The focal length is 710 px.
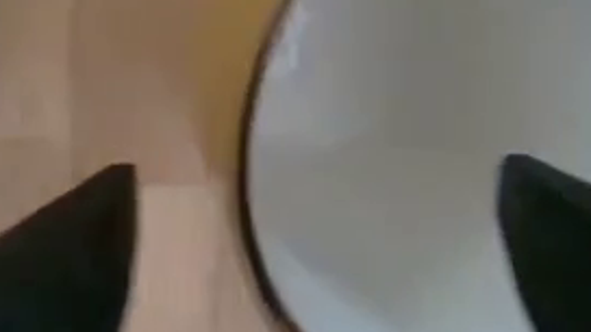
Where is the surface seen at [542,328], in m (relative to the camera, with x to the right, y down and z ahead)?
(0.033, 0.022, 0.101)

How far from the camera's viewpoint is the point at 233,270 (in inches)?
8.80

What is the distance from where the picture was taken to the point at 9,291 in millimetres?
64

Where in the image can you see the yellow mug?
(518,109)

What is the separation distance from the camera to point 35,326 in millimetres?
64

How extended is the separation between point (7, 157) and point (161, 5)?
6.1cm

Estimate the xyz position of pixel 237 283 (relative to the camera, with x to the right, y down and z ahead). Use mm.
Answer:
(-19, 36, 225)

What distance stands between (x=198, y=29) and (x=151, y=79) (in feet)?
0.07

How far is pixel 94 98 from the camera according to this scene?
19.5 centimetres

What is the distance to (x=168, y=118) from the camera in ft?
0.67

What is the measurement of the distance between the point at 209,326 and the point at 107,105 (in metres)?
0.08

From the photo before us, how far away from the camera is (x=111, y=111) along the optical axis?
0.20 metres

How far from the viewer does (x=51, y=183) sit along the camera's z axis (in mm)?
198

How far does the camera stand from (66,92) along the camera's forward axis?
19.2cm
